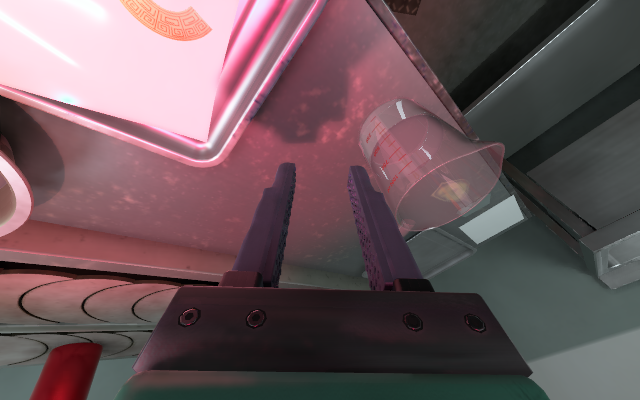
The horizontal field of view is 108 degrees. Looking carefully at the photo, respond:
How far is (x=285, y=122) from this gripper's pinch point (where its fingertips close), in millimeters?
167

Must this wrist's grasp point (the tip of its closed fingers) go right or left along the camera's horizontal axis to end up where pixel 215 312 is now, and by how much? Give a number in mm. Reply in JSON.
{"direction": "left", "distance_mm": 26}

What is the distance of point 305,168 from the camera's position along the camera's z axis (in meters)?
0.369

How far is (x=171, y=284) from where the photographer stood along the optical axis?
1.365 ft

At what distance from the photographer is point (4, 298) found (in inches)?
13.19

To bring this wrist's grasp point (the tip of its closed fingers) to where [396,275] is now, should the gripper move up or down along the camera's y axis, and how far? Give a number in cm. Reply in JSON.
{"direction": "down", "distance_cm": 4.4}

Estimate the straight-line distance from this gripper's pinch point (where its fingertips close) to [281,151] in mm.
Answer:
185

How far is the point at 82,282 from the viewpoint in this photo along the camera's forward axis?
352mm

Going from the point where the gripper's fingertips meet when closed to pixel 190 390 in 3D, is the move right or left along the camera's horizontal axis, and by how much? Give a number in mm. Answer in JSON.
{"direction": "left", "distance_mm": 24}

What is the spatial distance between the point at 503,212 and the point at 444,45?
2.689 feet

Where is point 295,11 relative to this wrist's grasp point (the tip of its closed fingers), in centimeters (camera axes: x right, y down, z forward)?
(-2.4, -15.8, 5.2)

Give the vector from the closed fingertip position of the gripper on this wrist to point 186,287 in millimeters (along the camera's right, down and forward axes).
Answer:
(-36, 40, -106)

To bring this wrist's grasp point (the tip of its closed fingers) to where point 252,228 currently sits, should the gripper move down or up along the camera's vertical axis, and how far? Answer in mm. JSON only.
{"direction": "down", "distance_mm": 30}

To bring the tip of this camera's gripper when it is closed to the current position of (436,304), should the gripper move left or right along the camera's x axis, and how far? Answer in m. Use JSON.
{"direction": "right", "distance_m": 0.028}

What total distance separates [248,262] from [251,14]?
240 mm

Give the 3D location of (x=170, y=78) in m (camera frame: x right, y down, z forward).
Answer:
(-0.151, -0.122, 0.237)

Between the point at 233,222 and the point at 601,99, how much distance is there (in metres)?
1.880

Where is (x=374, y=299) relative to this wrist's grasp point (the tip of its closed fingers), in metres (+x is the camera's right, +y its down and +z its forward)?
(0.013, 0.043, -0.107)

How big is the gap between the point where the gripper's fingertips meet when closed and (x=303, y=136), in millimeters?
176

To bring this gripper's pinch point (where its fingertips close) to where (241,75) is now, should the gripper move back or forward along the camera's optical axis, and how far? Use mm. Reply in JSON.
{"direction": "forward", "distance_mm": 84}
